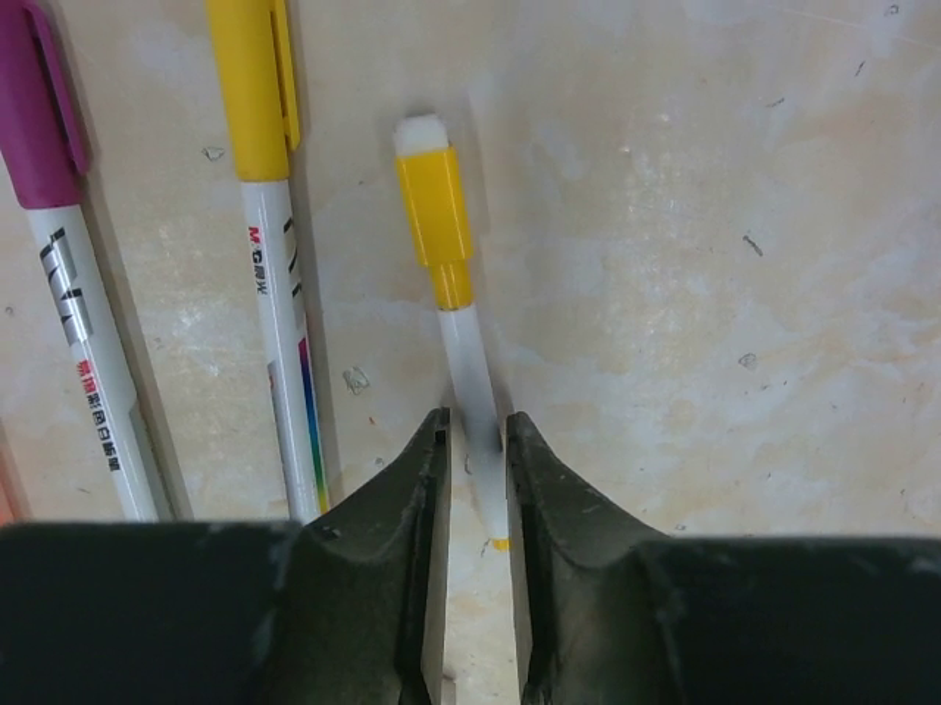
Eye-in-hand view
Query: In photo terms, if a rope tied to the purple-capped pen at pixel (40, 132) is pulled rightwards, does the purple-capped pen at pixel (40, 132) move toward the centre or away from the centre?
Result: toward the centre
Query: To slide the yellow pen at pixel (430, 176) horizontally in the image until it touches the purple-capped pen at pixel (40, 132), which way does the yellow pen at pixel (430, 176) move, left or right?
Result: left
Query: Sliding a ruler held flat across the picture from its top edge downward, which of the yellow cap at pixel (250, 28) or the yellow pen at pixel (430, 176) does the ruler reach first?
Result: the yellow cap
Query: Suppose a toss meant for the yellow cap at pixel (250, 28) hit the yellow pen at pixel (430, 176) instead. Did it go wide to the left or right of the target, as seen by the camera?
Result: right
